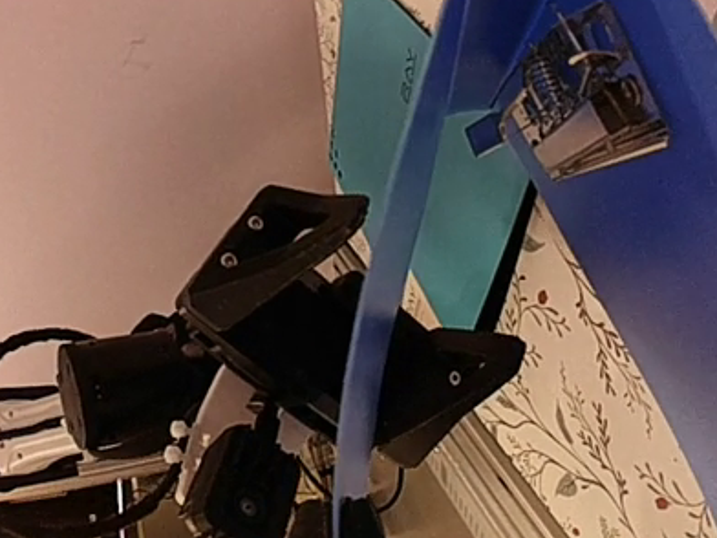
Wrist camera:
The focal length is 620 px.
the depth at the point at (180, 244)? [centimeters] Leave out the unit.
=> 75.1
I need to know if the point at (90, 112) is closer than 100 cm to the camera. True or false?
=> true
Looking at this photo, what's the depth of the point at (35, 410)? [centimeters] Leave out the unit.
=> 43.6
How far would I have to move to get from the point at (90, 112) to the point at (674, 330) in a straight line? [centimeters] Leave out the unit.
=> 63.4
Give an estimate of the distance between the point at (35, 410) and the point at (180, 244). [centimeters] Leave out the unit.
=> 34.7
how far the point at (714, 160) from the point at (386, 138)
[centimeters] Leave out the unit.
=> 33.9
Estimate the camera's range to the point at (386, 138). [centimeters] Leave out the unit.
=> 49.5
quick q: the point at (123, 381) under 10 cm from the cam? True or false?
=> false
